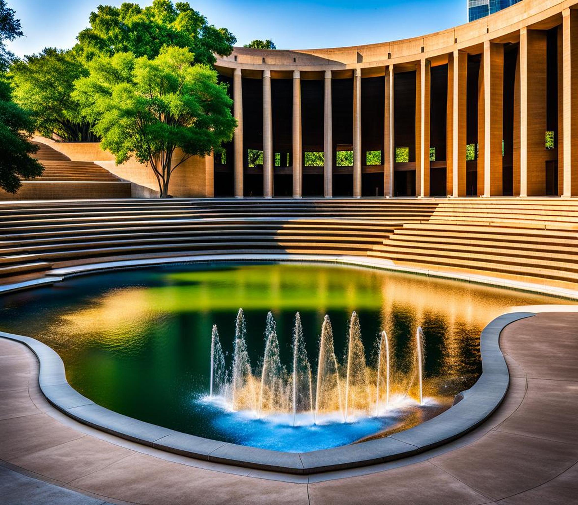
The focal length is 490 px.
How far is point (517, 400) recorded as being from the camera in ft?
16.7

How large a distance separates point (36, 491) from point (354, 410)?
3373 mm

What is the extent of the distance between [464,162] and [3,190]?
85.1 ft

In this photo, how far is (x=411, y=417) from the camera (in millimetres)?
5301

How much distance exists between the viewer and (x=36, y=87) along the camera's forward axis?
122 ft

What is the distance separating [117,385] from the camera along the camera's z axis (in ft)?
20.4

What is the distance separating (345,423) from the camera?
17.2 feet

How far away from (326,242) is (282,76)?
70.1 feet

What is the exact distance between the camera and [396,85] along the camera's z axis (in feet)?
128

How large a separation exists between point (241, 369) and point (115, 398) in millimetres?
1822

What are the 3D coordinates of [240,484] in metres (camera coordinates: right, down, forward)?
(-0.35, 1.67, 3.52)

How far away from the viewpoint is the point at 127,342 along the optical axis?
26.6 ft

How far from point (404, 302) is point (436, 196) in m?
28.1

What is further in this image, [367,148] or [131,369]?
[367,148]

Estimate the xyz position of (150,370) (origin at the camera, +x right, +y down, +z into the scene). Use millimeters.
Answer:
(-1914, 1644, 6773)

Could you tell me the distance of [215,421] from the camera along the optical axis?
17.1 feet

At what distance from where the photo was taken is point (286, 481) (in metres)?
3.61

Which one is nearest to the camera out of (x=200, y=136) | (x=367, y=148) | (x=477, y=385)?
(x=477, y=385)

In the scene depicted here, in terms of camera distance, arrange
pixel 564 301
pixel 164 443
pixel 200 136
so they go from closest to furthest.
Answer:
pixel 164 443 < pixel 564 301 < pixel 200 136

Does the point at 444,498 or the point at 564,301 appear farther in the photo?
the point at 564,301

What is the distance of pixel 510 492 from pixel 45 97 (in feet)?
136

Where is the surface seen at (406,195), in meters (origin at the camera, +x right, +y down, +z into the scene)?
(9.54, -4.60, 39.69)

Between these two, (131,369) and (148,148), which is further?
(148,148)
